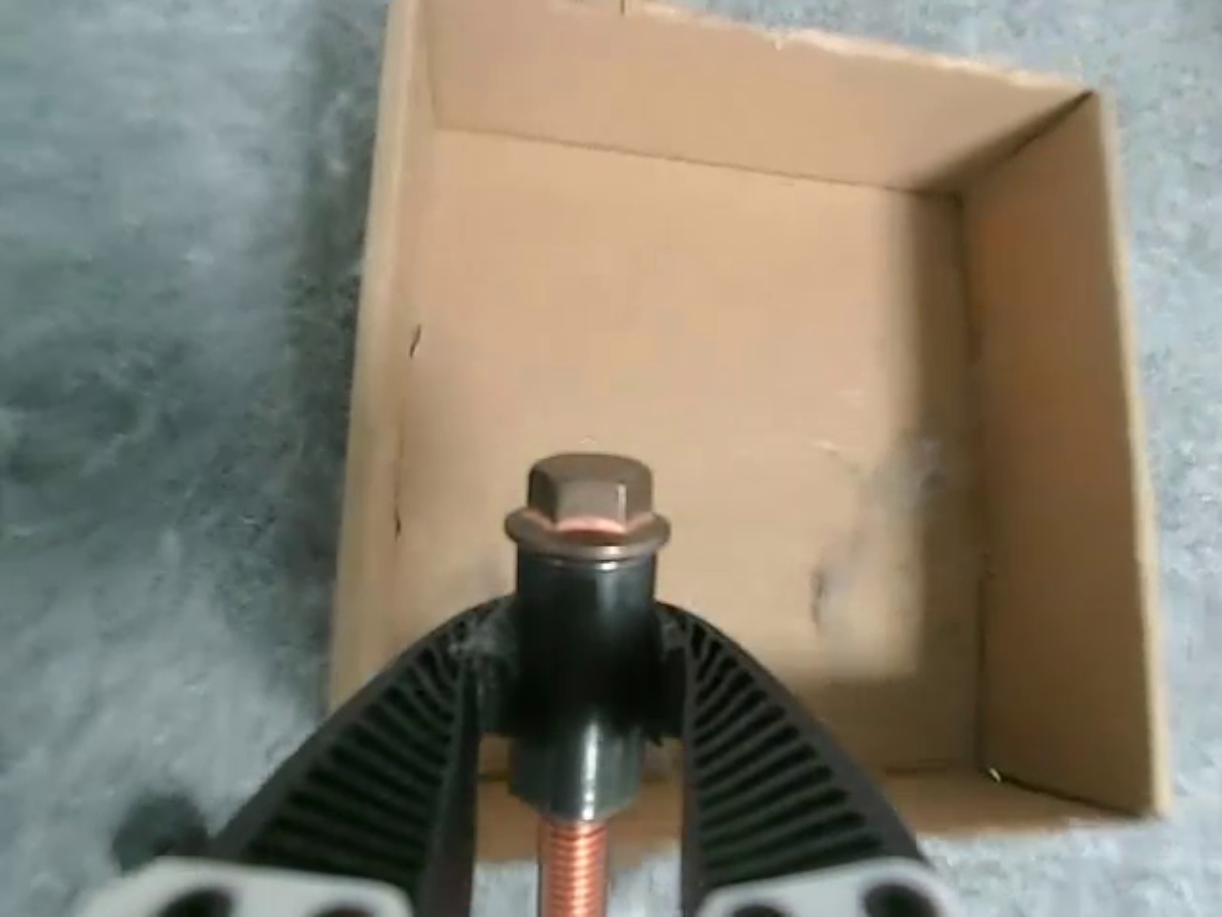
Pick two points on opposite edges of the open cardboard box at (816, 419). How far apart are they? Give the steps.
Real size ≈ 15.3 cm
Opposite edges: (353, 378), (1140, 448)
Size in pixels = √((1140 - 353)² + (448 - 378)²) = 790 px
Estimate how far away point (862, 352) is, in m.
0.223
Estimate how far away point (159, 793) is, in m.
0.172
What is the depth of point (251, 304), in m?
0.193
